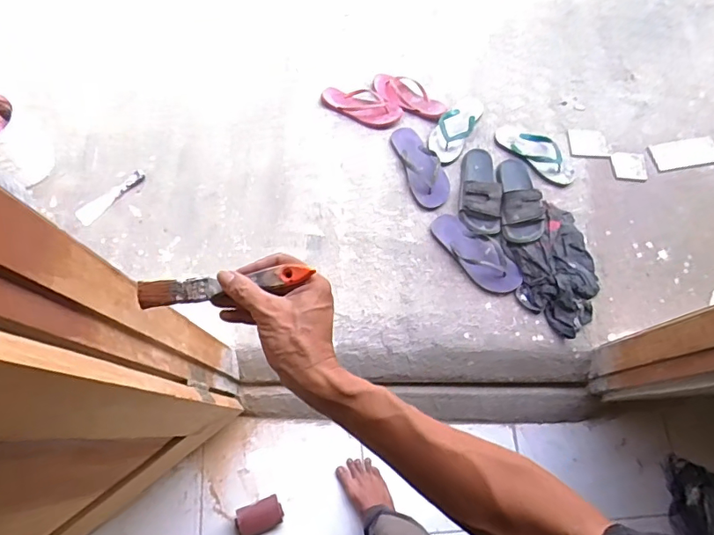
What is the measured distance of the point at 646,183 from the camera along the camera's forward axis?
130.1 centimetres

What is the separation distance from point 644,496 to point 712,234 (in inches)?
26.31

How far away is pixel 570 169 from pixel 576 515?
1.149 meters

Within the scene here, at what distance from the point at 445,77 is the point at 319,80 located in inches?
15.29

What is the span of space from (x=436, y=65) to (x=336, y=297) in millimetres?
833

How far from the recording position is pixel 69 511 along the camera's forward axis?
2.918ft

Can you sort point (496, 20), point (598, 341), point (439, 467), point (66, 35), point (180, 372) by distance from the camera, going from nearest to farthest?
point (439, 467), point (180, 372), point (598, 341), point (66, 35), point (496, 20)

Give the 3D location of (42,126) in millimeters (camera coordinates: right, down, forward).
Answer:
(-845, -380, 1344)

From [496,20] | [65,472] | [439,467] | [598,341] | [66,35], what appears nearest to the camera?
[439,467]

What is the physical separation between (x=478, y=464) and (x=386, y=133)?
1.147m

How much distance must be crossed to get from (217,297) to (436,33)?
4.741ft

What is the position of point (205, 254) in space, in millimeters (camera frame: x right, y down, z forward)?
(-388, -33, 1283)

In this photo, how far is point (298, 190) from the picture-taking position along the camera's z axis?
4.416ft

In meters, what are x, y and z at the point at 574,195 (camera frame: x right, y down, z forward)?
(0.569, -0.188, 1.320)

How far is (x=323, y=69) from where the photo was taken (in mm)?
1556

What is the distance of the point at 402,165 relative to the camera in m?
1.358

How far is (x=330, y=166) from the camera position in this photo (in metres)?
1.368

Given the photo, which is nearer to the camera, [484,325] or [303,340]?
[303,340]

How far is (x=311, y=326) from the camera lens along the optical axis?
428mm

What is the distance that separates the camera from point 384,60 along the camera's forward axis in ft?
5.236

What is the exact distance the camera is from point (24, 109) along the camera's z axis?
1.323 metres

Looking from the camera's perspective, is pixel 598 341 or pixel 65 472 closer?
pixel 65 472

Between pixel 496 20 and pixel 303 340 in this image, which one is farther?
pixel 496 20
